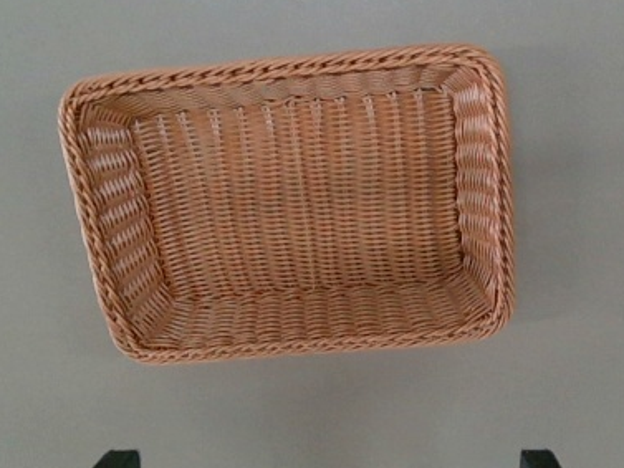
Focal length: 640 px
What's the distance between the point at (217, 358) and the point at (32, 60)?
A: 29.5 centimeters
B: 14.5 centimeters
A

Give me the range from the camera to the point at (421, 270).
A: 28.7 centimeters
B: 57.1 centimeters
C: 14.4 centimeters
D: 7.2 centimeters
B

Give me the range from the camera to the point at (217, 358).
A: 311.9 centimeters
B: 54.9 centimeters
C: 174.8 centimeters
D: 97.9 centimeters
B

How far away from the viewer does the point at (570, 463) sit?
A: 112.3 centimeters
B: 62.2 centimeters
B

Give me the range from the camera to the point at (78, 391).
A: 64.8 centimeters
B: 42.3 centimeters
A

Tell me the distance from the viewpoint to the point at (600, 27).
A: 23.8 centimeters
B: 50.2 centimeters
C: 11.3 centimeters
B

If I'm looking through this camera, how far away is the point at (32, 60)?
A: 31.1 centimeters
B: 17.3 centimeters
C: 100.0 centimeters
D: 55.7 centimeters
D

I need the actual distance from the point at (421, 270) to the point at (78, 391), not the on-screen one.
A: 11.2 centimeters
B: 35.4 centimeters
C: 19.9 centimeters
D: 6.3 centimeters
B

